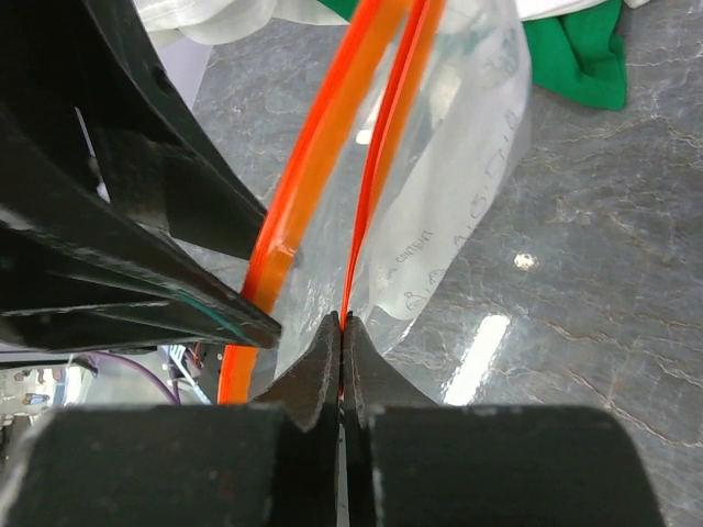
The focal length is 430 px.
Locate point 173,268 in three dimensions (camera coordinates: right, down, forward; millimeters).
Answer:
(-50, 1, 122)

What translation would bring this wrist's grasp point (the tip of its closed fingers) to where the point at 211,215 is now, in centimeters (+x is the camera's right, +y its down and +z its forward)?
(-5.0, -3.9, 1.1)

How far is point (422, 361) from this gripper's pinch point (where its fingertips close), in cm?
25.0

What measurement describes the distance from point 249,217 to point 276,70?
1.582 feet

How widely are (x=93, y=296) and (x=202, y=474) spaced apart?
0.384 feet

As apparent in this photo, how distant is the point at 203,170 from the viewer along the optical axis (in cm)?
14.4

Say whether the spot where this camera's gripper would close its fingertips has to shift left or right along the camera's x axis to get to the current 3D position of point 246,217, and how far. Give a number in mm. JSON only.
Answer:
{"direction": "left", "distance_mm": 36}

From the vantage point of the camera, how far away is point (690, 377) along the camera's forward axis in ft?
0.86

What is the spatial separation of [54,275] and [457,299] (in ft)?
0.99

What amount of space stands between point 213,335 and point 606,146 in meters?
0.30

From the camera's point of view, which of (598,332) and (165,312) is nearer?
(165,312)

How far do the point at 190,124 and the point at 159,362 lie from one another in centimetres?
61.0

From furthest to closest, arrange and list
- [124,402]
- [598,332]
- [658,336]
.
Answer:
[124,402]
[598,332]
[658,336]

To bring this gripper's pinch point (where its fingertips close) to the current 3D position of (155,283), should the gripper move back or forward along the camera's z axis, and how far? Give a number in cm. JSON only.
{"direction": "back", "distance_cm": 2.4}

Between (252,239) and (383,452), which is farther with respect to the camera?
(252,239)

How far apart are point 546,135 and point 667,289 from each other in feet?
0.47

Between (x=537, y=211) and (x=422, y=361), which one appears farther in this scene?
(x=422, y=361)

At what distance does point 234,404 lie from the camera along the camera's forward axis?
3.6 cm

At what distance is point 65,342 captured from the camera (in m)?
0.14

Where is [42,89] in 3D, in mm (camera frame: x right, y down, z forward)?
(-86, -49, 118)

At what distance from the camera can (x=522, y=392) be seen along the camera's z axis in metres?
0.33

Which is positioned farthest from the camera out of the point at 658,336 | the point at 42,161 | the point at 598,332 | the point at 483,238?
the point at 483,238

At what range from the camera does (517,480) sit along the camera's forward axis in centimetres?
3.1

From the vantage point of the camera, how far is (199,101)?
0.69 metres

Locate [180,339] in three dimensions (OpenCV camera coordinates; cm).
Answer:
(-5.9, 2.6, 15.0)

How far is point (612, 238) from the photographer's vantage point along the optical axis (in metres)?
0.30

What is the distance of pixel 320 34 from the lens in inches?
20.56
